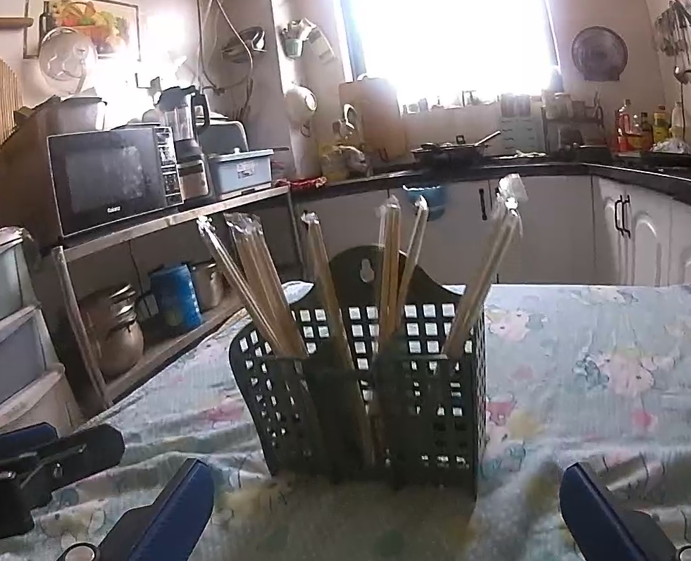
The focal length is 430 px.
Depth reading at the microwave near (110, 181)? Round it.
103 cm.
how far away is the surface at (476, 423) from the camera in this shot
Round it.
25 cm.
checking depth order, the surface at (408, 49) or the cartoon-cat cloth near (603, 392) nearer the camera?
The cartoon-cat cloth near (603, 392).
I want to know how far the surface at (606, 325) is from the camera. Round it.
48 cm.
